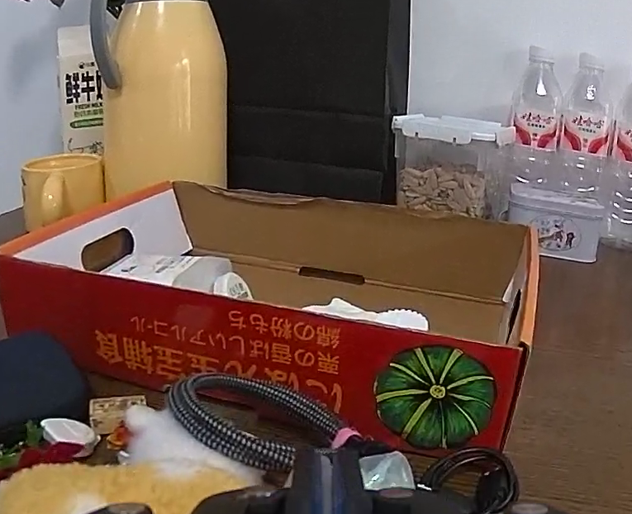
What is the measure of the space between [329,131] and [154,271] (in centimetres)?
35.0

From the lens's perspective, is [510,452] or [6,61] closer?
[510,452]

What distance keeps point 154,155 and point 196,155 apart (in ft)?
0.150

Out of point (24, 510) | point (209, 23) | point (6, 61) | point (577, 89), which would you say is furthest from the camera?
point (6, 61)

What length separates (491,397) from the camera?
0.903 ft

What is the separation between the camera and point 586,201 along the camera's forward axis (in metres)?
0.626

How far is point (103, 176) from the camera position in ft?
2.163

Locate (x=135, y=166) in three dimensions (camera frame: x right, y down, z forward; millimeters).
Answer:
(-191, -98, 630)

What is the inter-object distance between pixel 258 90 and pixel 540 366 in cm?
48.2

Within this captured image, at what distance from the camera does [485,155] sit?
63.3 centimetres

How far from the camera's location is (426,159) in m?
0.656

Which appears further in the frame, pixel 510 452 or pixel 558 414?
pixel 558 414

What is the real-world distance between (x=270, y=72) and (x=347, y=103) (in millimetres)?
105

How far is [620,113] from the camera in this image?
2.163ft

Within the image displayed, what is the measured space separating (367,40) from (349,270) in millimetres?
283

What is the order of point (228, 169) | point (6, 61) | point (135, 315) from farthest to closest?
point (6, 61), point (228, 169), point (135, 315)

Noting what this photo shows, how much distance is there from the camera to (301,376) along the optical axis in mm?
307

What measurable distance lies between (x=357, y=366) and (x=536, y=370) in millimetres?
163

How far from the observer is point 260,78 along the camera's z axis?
72.0cm

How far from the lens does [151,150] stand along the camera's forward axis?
62.2cm

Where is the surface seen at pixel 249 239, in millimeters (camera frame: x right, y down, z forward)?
(-60, -16, 555)

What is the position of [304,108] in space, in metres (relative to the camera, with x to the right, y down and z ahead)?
(-0.014, -0.174, 0.706)

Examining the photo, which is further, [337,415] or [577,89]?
[577,89]
